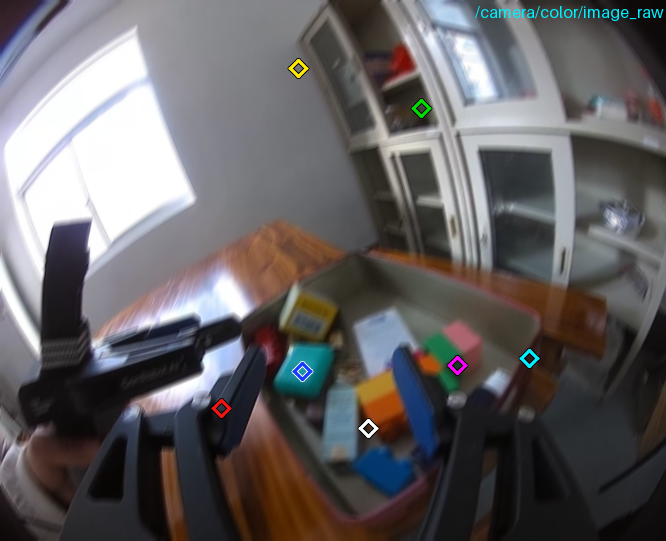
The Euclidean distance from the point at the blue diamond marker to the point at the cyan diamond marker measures 0.173 m.
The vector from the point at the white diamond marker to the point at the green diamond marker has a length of 1.321 m.
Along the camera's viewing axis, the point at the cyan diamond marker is 0.119 m out.
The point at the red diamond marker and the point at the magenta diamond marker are 0.168 m apart.
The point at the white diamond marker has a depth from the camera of 0.176 m.
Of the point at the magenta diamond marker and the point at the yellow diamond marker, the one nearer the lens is the point at the magenta diamond marker.
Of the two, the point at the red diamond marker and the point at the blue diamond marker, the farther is the point at the blue diamond marker.
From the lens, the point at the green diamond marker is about 0.970 m away.
